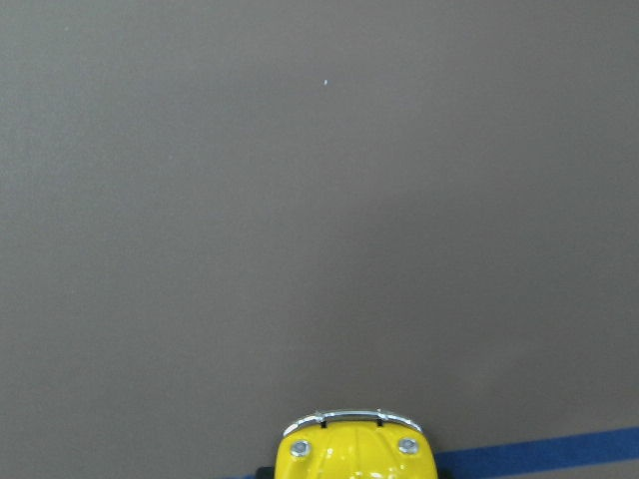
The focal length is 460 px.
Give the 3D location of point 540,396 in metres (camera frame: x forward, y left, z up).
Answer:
(0.163, -0.078, -0.055)

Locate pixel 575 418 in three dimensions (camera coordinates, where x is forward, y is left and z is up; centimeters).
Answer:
(16.2, -9.0, -6.2)

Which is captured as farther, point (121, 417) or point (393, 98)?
point (393, 98)

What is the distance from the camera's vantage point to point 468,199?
0.571ft

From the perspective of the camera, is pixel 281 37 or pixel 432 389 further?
pixel 281 37

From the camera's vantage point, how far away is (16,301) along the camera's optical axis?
0.166 m

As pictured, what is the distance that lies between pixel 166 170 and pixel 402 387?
0.118m

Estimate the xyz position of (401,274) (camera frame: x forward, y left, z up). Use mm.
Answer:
(169, -30, -12)

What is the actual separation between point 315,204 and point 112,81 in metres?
0.093

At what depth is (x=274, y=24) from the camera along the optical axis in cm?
18.4

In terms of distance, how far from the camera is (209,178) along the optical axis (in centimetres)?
17.4

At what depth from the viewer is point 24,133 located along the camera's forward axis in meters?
0.176

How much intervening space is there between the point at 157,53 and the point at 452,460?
18.6cm

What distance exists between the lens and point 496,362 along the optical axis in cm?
16.5

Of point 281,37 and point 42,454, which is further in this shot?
point 281,37

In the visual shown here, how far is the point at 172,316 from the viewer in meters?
0.166

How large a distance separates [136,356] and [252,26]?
0.133 m

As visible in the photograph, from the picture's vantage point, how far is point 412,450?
0.432ft

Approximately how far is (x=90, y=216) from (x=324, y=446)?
0.383 feet

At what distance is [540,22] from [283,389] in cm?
17.5

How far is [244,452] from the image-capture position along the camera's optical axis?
159 millimetres
